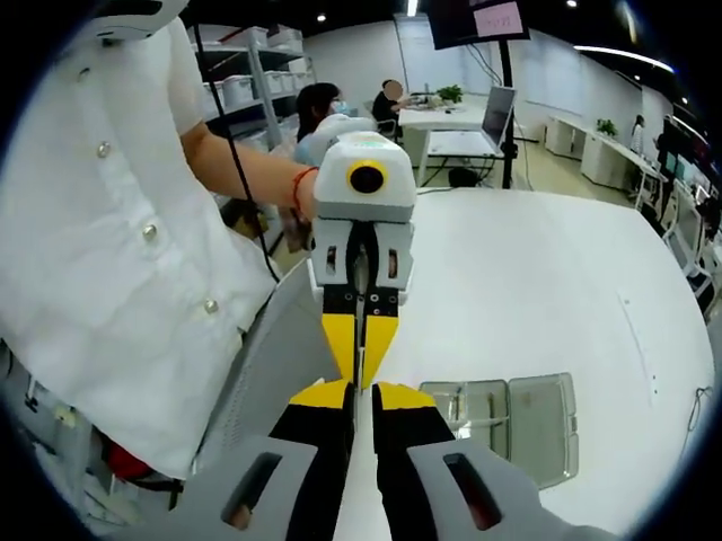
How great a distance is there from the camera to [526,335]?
31.6cm

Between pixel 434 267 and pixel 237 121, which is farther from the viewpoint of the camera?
pixel 237 121

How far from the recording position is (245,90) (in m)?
1.229

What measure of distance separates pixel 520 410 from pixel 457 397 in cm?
9.4

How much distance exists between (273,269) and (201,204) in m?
0.142

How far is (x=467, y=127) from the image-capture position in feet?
5.205

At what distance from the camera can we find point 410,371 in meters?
0.324

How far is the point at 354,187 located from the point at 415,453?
5.96 inches

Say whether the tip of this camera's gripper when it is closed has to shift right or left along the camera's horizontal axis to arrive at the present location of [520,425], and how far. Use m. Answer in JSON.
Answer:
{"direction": "right", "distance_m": 0.195}

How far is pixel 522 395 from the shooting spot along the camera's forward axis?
23.1 cm

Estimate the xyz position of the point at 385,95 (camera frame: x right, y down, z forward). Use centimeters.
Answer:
(31.9, -245.0, 254.7)

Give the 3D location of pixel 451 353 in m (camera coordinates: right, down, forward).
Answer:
(0.136, 0.117, 0.330)

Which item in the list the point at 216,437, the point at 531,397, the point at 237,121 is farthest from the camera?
the point at 237,121

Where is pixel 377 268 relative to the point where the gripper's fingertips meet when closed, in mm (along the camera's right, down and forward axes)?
(7, -67, 44)

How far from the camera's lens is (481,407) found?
0.849ft

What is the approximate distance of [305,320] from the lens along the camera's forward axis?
1.019 feet

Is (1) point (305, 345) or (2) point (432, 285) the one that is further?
(2) point (432, 285)

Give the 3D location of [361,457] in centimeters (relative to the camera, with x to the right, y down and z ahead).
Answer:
(0.0, 23.6, 24.5)

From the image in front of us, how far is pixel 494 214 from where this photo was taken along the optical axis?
0.557 m

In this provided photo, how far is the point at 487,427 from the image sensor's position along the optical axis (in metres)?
0.236

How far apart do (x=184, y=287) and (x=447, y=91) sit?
326.6 centimetres

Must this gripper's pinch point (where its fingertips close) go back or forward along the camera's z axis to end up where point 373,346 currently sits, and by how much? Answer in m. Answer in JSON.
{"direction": "forward", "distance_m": 0.022}

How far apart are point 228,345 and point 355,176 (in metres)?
0.182

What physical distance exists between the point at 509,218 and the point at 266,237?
5.941 ft

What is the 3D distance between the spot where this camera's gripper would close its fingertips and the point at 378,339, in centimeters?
3.2

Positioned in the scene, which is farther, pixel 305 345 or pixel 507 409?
pixel 305 345

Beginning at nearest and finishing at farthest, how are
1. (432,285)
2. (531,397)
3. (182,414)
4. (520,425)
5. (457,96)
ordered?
(182,414)
(520,425)
(531,397)
(432,285)
(457,96)
